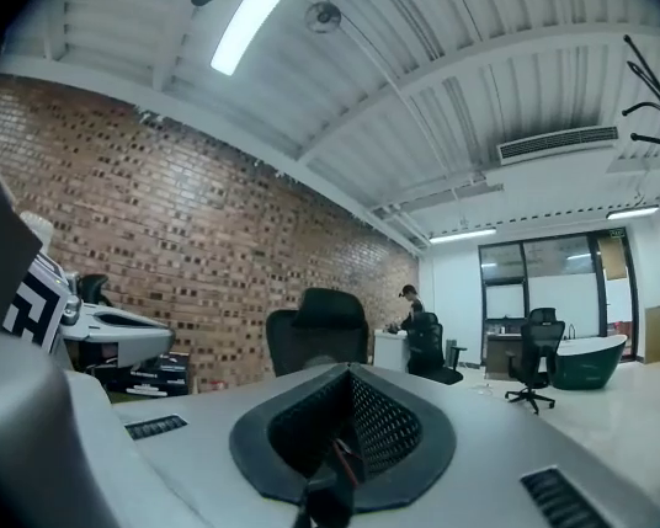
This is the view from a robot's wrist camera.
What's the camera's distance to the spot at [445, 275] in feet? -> around 19.7 ft
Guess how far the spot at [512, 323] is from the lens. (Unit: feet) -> around 13.8 ft
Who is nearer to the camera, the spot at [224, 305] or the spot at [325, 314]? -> the spot at [325, 314]
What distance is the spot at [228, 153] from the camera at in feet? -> around 7.9 ft
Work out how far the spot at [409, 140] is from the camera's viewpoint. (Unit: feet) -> around 9.2 ft
